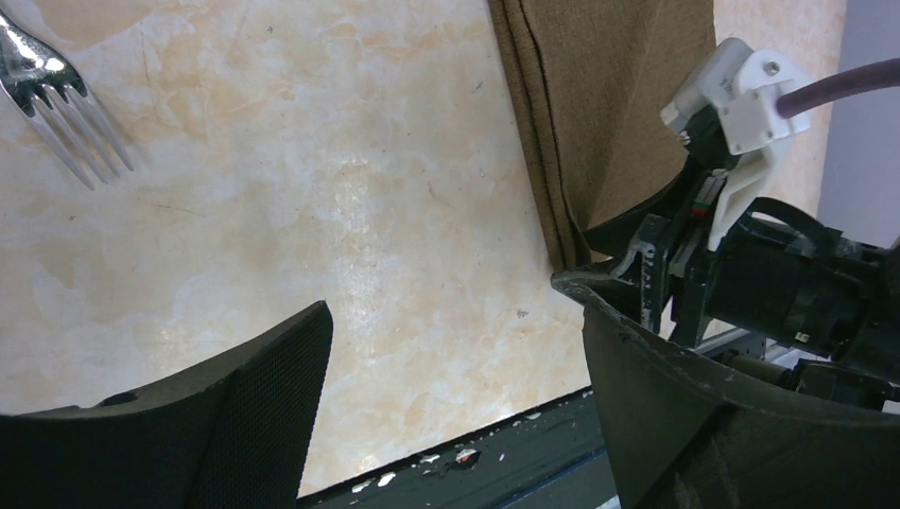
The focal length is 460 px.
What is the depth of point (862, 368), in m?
0.20
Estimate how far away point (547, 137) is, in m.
0.31
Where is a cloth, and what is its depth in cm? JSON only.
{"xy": [601, 55], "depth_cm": 33.6}
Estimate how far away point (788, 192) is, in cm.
56.1
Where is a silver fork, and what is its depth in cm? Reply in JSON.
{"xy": [45, 87], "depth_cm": 17.0}
